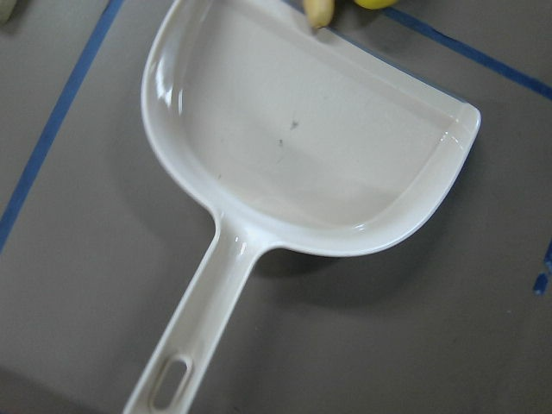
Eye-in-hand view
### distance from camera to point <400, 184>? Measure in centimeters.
Maybe 31.4 centimeters.

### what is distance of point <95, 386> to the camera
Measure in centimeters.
I'd say 29.2 centimeters.

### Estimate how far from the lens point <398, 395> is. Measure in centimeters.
Estimated at 31.0 centimeters.

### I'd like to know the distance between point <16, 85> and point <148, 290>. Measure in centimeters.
approx 17.9 centimeters

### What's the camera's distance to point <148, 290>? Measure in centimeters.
Its depth is about 29.7 centimeters.

